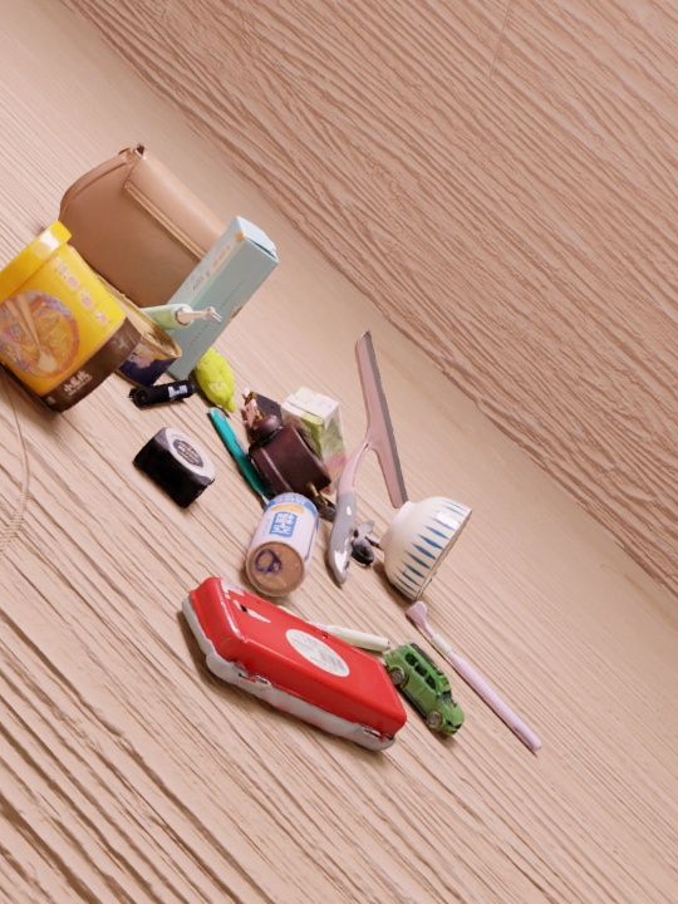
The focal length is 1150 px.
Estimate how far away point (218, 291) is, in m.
1.214
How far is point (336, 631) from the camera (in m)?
0.973
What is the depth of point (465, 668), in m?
1.163
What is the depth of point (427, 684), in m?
1.000
